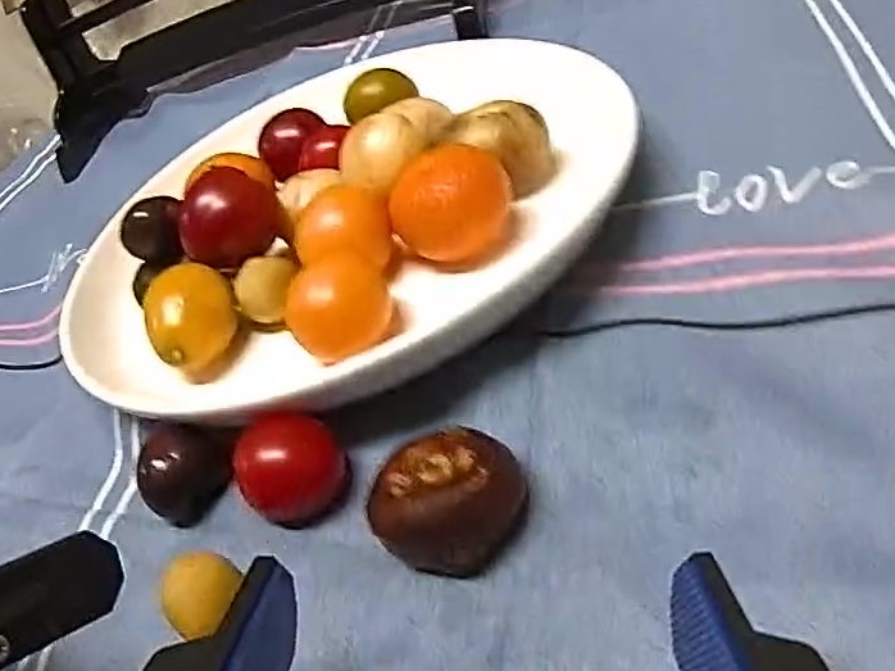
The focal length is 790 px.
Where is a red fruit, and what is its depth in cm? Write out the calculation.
Location: (230, 220)
Edges: (213, 266), (247, 174)
Apparent size = √((247 − 213)² + (266 − 174)²) = 98 px
Actual size ≈ 3.8 cm
Depth = focal length × actual size ÷ apparent size = 790 × 3.8 ÷ 98 = 30.6 cm
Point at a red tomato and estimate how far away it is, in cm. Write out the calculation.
Location: (287, 457)
Edges: (251, 423), (326, 509)
Apparent size = √((326 − 251)² + (509 − 423)²) = 114 px
Actual size ≈ 3.3 cm
Depth = focal length × actual size ÷ apparent size = 790 × 3.3 ÷ 114 = 22.9 cm
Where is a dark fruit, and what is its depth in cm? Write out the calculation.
Location: (450, 493)
Edges: (405, 561), (488, 436)
Apparent size = √((488 − 405)² + (561 − 436)²) = 150 px
Actual size ≈ 3.9 cm
Depth = focal length × actual size ÷ apparent size = 790 × 3.9 ÷ 150 = 20.5 cm
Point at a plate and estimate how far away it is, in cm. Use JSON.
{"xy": [586, 104], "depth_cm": 31.9}
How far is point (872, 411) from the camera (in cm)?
19.4
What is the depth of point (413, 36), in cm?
53.3
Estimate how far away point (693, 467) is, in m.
0.20
